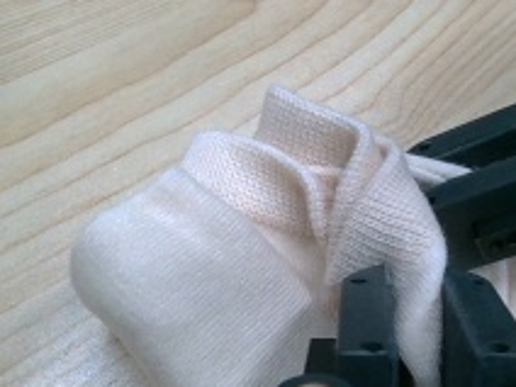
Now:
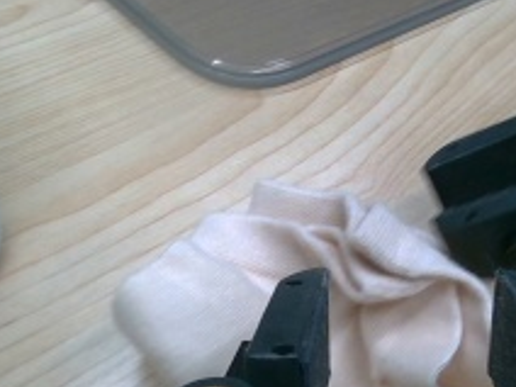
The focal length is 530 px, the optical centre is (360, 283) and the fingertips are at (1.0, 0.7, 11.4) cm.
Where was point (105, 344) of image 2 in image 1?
[48, 322]
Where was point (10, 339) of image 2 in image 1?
out of view
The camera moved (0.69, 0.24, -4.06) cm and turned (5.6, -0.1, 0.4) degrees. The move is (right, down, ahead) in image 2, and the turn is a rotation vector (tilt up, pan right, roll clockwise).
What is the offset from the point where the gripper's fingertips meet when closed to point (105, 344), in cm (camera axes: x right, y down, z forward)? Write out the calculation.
Same point in image 1: (48, 322)
Lens distortion: small
With the camera's turn undone = (48, 322) rotated by (-5.6, 0.1, -0.4) degrees = (46, 377)
Shift in x = 46 - 105 = -59 px
Pixels from centre = 46 - 360 = -314 px
Depth = (focal length · move right - pixels from centre · move ahead) / shift = (530 · 0.69 - (-314) · (-4.06)) / (-59) = (365.7 - 1274.84) / (-59) = -909.14 / (-59) = 15.4 cm
Right of the camera = (x - centre x) · depth / focal length = (105 - 360) · 15.4 / 530 = -7.4 cm
Down from the camera = (y - centre y) · depth / focal length = (344 - 283) · 15.4 / 530 = 1.8 cm
From the fingertips = (right, down, depth) - fingertips = (-7.4, 1.8, 15.4) - (1.0, 0.7, 11.4) = (-8.4, 1.1, 4.0) cm
Between the fingers? no
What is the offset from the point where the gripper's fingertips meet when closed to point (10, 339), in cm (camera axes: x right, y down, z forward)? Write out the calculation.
Same point in image 1: out of view, so can't triangulate
Depth ≈ 14.8 cm
Right of the camera = (x - centre x) · depth / focal length = (10 - 360) · 14.8 / 530 = -9.8 cm
Down from the camera = (y - centre y) · depth / focal length = (339 - 283) · 14.8 / 530 = 1.6 cm
From the fingertips = (right, down, depth) - fingertips = (-9.8, 1.6, 14.8) - (1.0, 0.7, 11.4) = (-10.8, 0.9, 3.4) cm
Between the fingers? no
